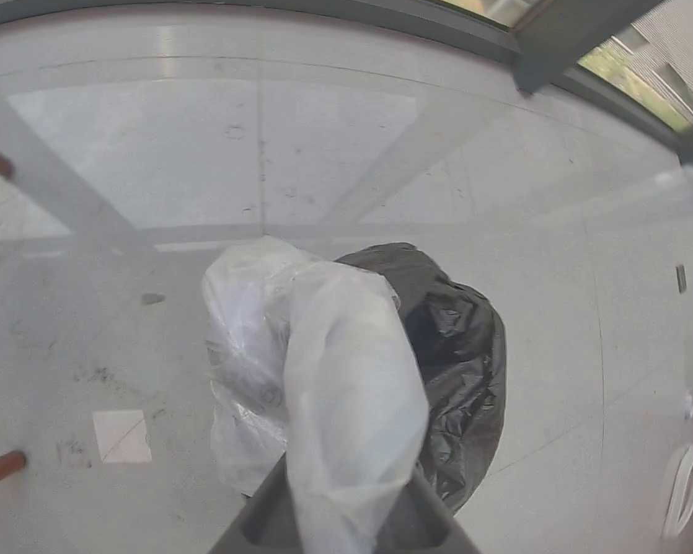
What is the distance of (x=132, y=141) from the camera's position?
1.298 feet

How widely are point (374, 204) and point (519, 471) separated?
24.60 inches

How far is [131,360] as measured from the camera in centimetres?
37.3

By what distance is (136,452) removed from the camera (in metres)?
0.360

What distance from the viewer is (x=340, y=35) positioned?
21.04 inches

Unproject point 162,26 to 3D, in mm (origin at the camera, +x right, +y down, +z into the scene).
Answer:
(-320, -436, 415)

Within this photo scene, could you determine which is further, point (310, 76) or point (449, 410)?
point (310, 76)

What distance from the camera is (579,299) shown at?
68.8 cm

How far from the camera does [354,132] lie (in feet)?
1.713

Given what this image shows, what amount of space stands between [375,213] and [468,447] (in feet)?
1.226

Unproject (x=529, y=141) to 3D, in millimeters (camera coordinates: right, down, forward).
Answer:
(448, -324, 684)

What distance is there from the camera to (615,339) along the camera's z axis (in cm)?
73.8

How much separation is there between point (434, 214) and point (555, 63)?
0.529 metres

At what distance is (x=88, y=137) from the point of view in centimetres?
37.0

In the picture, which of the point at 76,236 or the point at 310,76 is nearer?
the point at 76,236

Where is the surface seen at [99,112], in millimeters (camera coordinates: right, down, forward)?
(-378, -250, 377)

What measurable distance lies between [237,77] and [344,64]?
20.3cm

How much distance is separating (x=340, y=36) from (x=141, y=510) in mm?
874

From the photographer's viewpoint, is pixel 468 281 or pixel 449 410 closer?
pixel 449 410

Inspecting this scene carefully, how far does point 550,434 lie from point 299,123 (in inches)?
32.40

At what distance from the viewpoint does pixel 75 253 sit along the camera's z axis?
0.357 meters

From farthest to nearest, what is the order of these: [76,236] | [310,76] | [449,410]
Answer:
[310,76]
[76,236]
[449,410]

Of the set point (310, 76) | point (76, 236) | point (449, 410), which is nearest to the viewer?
point (449, 410)
